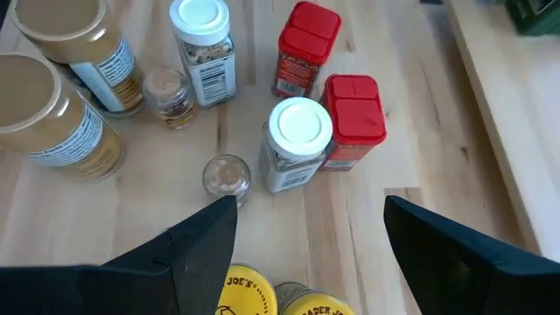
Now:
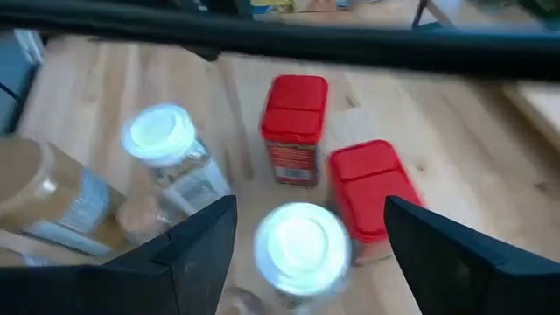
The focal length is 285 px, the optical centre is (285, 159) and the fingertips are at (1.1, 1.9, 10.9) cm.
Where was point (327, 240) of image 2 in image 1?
[321, 125]
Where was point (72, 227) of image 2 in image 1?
[104, 76]
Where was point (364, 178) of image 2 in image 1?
[351, 100]
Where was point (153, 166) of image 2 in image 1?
[190, 42]
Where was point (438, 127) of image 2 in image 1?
[410, 88]
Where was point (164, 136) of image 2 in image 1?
[206, 20]
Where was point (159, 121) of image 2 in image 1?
[205, 6]
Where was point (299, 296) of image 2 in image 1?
[292, 156]
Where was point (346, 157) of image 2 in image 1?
[341, 81]
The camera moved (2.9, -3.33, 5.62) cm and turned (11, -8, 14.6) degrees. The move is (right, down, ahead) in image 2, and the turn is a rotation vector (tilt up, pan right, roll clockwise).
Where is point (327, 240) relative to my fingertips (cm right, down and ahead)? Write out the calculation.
In image 1: (321, 125)
Lens distortion: small
Corrected for the turn = (321, 125) rotated by (-11, 8, -14.6) degrees = (359, 166)
Shift in y = 166 − 240 = -74 px
Pixels from centre = 166 − 159 = 7 px
Depth = (focal length × move down − pixels from centre × move ahead) / shift = (285 × (-3.33) − 7 × 5.62) / (-74) = (-949.05 − 39.34) / (-74) = -988.39 / (-74) = 13.4 cm
Right of the camera = (x − centre x) × depth / focal length = (327 − 285) × 13.4 / 285 = 2.0 cm
Down from the camera = (y − centre y) × depth / focal length = (240 − 159) × 13.4 / 285 = 3.8 cm
Offset = (right, down, depth) − fingertips = (2.0, 3.8, 13.4) − (1.1, 1.9, 10.9) = (0.9, 1.9, 2.5) cm
Is that point where the fingertips would close? no
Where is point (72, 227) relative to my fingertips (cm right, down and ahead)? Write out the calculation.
In image 1: (104, 76)
Lens distortion: small
Corrected for the turn = (104, 76) rotated by (-11, 8, -14.6) degrees = (152, 175)
Shift in x = 152 − 72 = 80 px
Pixels from centre = 152 − 285 = -133 px
Depth = (focal length × move right − pixels from centre × move ahead) / shift = (285 × 2.9 − (-133) × 5.62) / 80 = (826.5 − (-747.46)) / 80 = 1573.96 / 80 = 19.7 cm
Right of the camera ≈ -15.0 cm
Down from the camera ≈ 4.8 cm
Offset = (right, down, depth) − fingertips = (-15.0, 4.8, 19.7) − (1.1, 1.9, 10.9) = (-16.1, 2.9, 8.8) cm
Is that point where the fingertips would close? no
